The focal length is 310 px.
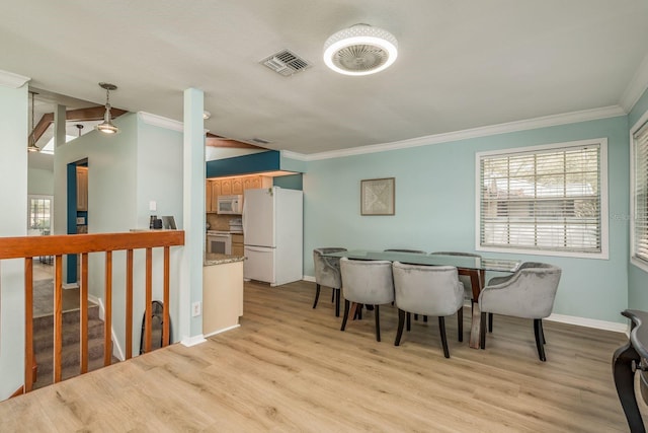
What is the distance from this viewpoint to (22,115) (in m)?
2.57

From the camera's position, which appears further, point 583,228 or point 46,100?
point 46,100

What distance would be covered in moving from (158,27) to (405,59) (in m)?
1.68

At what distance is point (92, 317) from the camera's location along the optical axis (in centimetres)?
402

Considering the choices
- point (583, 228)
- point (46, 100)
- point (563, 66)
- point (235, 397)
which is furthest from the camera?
point (46, 100)

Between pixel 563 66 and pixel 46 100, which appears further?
pixel 46 100

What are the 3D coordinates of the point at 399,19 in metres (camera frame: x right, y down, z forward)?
(0.45, -1.17, 1.83)

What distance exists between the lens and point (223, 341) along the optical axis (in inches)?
115

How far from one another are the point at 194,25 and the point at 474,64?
2.02 meters

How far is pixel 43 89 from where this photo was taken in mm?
2844

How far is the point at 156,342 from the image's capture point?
3682 mm

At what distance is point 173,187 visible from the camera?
381 centimetres

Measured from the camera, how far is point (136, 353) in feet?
11.8

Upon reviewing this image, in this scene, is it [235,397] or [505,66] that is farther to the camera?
[505,66]

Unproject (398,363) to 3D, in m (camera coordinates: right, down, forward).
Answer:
(0.62, 1.21, 2.54)

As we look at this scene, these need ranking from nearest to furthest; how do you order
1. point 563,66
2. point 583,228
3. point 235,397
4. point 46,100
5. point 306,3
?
1. point 306,3
2. point 235,397
3. point 563,66
4. point 583,228
5. point 46,100

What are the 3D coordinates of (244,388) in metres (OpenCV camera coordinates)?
(-0.55, 1.19, 2.12)

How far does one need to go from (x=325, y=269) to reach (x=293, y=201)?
2.21m

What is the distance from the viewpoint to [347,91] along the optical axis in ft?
9.54

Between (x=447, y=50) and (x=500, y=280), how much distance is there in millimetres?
2482

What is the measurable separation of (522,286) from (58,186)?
664cm

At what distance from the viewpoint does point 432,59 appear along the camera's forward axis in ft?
7.49

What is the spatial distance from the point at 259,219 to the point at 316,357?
3308 mm
